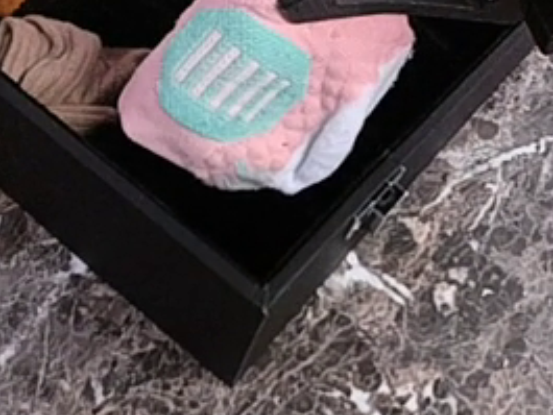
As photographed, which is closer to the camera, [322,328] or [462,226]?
[322,328]

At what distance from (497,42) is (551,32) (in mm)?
99

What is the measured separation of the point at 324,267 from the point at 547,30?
0.391 ft

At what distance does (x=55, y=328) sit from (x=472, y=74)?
201 millimetres

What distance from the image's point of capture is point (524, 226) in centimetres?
35.1

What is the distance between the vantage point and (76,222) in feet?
0.88

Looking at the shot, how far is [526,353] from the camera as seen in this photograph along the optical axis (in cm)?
31.3

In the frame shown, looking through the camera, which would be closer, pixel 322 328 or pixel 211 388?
pixel 211 388

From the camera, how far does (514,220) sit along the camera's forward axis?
13.85 inches

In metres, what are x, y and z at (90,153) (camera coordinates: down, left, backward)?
(-0.019, 0.061, -0.233)

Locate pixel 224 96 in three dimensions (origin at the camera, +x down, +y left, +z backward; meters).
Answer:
(-0.036, 0.017, -0.229)

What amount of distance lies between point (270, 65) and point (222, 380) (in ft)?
0.41

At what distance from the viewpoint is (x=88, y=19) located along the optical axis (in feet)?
1.01

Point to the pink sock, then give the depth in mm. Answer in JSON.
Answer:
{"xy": [261, 80], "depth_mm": 228}

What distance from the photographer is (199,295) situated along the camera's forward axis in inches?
9.39

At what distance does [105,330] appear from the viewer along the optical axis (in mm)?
280

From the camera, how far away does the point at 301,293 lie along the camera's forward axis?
26.3 centimetres

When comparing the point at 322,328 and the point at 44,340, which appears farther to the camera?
the point at 322,328
